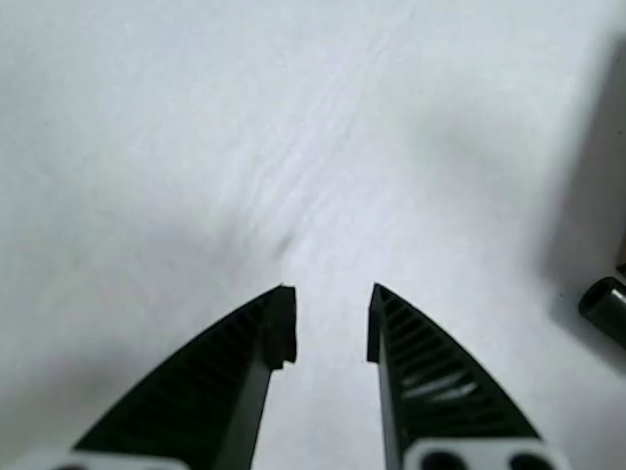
**Question:** is pixel (552, 55) behind pixel (247, 143) depth-wise
Answer yes or no.
**Answer:** yes

**Question:** How far does pixel (247, 143) sit from pixel (236, 121)?
**Answer:** 1.0 cm

**Question:** What distance separates pixel (236, 121) from the camera?
**Answer:** 19.7 cm

**Question:** In this picture, how far from the camera is pixel (538, 454)?
**Answer:** 7.5 cm

**Question:** What's the camera depth reading for pixel (68, 358)?
**Answer:** 15.6 cm

**Question:** Depth reading at pixel (402, 178)?
**Answer:** 20.1 cm

**Question:** From the camera, how far is pixel (260, 251)?
**Answer:** 17.9 cm

